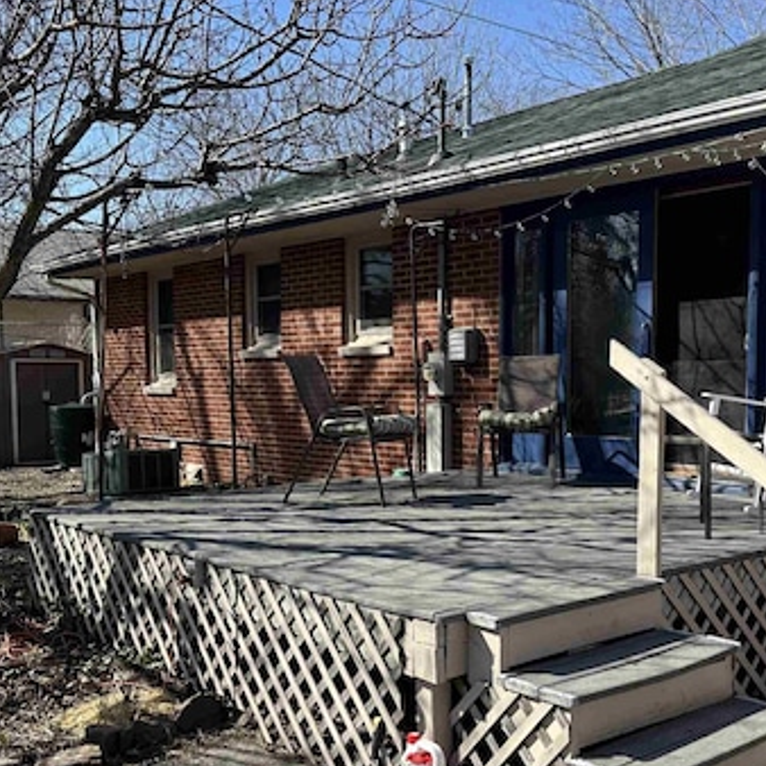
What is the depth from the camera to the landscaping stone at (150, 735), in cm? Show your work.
Edge pixels: (130, 735), (171, 735)
Physical span across the line of sight: about 15.4 cm
Span in the image = 171 - 130 = 41 px
Focal length: about 1030 px
Depth = focal length * physical span / span in the image = 1030 * 15.4 / 41 = 386.9 cm
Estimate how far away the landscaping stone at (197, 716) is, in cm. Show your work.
Edge pixels: (174, 716), (227, 716)
Physical span across the line of sight: about 21.1 cm
Span in the image = 227 - 174 = 53 px
Depth = focal length * physical span / span in the image = 1030 * 21.1 / 53 = 410.1 cm
